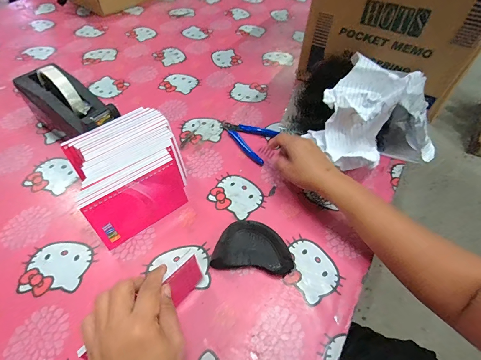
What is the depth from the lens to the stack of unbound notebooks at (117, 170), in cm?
42.9
